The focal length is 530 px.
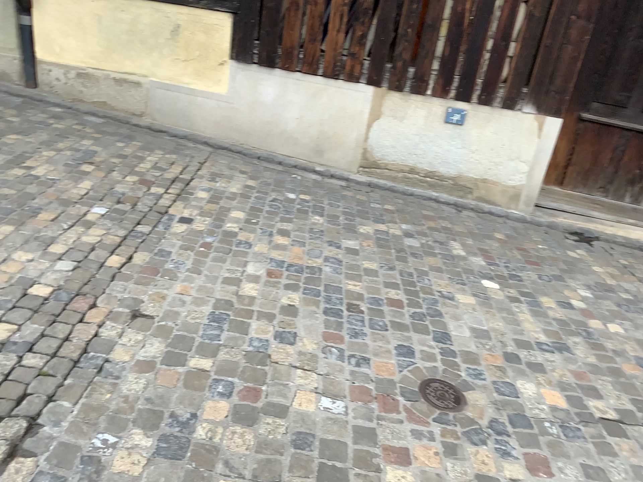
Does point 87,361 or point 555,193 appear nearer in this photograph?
point 87,361

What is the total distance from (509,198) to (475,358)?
2434 millimetres

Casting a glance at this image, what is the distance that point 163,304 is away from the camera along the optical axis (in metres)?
2.34

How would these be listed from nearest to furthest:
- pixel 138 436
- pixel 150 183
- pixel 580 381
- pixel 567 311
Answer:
pixel 138 436
pixel 580 381
pixel 567 311
pixel 150 183

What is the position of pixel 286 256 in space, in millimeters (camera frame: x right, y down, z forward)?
(-168, 83, 2988)

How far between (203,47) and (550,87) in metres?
2.70

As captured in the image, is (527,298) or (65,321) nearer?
(65,321)

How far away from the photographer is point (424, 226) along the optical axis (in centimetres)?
381

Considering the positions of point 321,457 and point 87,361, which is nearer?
point 321,457

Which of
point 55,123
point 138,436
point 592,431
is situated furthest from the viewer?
point 55,123

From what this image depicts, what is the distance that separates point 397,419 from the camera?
6.38 ft

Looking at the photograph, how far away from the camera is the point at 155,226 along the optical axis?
299cm

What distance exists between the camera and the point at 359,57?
13.5 ft

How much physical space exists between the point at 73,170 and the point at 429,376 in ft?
8.42

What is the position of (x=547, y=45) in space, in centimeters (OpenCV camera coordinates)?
(170, -144, 392)

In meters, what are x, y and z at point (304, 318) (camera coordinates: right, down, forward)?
(-0.06, 0.36, 2.44)

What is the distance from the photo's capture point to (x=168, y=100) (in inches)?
175

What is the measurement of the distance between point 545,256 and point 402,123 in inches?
58.8

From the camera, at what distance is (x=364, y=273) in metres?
2.97

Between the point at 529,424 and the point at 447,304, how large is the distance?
87 centimetres

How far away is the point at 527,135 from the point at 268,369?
3.15 m

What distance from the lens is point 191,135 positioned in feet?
14.8

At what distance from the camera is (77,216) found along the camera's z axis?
289 cm
